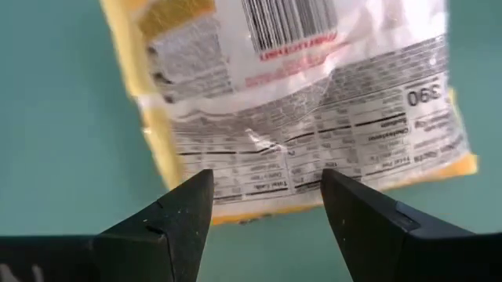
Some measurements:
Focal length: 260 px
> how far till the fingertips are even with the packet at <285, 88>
0.019 metres
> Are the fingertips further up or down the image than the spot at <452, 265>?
up
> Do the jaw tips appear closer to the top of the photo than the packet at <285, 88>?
nope
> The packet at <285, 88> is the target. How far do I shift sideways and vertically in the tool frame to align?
right: 0.005 metres, up: 0.037 metres
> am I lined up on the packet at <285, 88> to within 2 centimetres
nope
